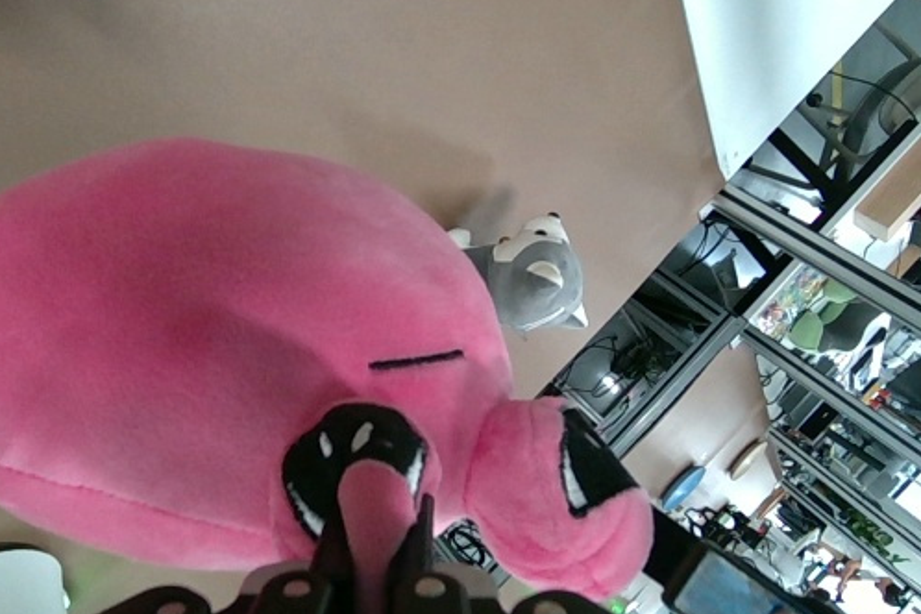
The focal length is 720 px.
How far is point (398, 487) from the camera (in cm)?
14.5
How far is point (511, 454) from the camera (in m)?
0.19
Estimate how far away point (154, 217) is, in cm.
19.0
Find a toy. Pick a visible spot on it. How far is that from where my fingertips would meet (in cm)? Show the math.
Where the fingertips would meet: at (380, 561), depth ~ 16.4 cm
Toy: at (159, 359), depth ~ 17.4 cm
Ahead = object depth - fingertip depth = 17.4 - 16.4 = 1.0 cm
Right of the fingertips ~ -5.4 cm
Down from the fingertips ~ -4.6 cm
Straight-line distance = sqrt(ahead**2 + right**2 + down**2) = sqrt(1.0**2 + (-5.4)**2 + (-4.6)**2) = 7.2 cm
